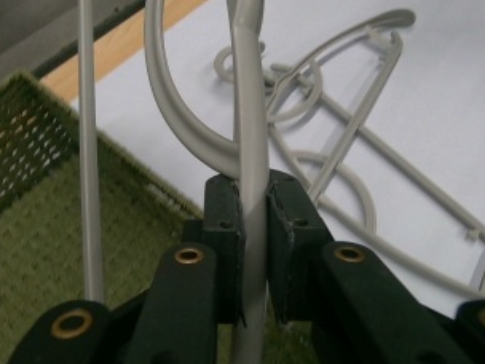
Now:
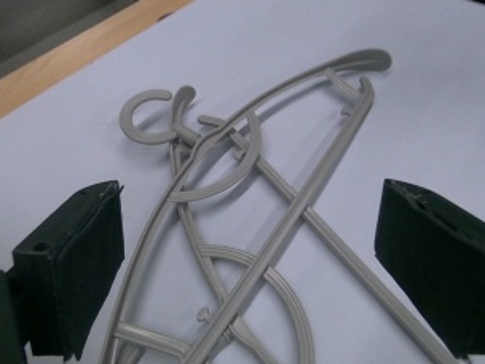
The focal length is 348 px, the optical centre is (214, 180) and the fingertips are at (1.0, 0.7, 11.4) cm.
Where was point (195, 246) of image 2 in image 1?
[284, 152]
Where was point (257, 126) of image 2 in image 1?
[318, 70]
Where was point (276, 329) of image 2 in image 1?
[347, 200]
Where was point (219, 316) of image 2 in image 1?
[309, 192]
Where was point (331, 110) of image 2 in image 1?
[369, 58]
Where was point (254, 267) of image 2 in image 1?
[329, 162]
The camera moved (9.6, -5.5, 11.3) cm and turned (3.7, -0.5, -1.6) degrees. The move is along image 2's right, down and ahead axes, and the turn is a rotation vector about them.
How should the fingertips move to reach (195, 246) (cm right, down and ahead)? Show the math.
Same point in image 1: (284, 152)
Lens distortion: small
With the camera's turn undone = (284, 152) rotated by (-3.7, 0.5, 1.6) degrees = (287, 177)
Disparity in x = 287 - 195 = 92 px
Pixels from centre = 287 - 214 = 73 px
Depth = (focal length * move right - pixels from centre * move ahead) / disparity = (348 * 9.6 - 73 * 11.3) / 92 = (3340.8 - 824.9) / 92 = 2515.9 / 92 = 27.3 cm
Right of the camera = (x - centre x) * depth / focal length = (195 - 214) * 27.3 / 348 = -1.5 cm
Down from the camera = (y - centre y) * depth / focal length = (246 - 180) * 27.3 / 348 = 5.2 cm
Offset = (right, down, depth) - fingertips = (-1.5, 5.2, 27.3) - (1.0, 0.7, 11.4) = (-2.5, 4.5, 15.9) cm
Would the fingertips close on that exact spot? no
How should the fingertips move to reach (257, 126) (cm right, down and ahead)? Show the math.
Same point in image 1: (318, 70)
Lens distortion: small
With the camera's turn undone = (318, 70) rotated by (-3.7, 0.5, 1.6) degrees = (322, 97)
Disparity in x = 322 - 257 = 65 px
Pixels from centre = 322 - 214 = 108 px
Depth = (focal length * move right - pixels from centre * move ahead) / disparity = (348 * 9.6 - 108 * 11.3) / 65 = (3340.8 - 1220.4) / 65 = 2120.4 / 65 = 32.6 cm
Right of the camera = (x - centre x) * depth / focal length = (257 - 214) * 32.6 / 348 = 4.0 cm
Down from the camera = (y - centre y) * depth / focal length = (126 - 180) * 32.6 / 348 = -5.1 cm
Offset = (right, down, depth) - fingertips = (4.0, -5.1, 32.6) - (1.0, 0.7, 11.4) = (3.0, -5.8, 21.2) cm
Would the fingertips close on that exact spot? no
